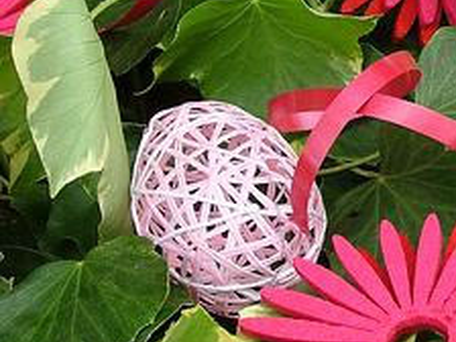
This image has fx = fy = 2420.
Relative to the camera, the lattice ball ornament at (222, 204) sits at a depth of 69.4 centimeters.
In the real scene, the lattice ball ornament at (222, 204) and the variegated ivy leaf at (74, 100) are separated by 5.2 centimeters, point to point.
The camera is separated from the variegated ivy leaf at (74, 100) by 68.4 centimeters.
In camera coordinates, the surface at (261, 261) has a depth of 70.5 centimeters.
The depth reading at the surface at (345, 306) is 69.8 centimeters.
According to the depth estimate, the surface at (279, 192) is 70.7 centimeters from the camera.
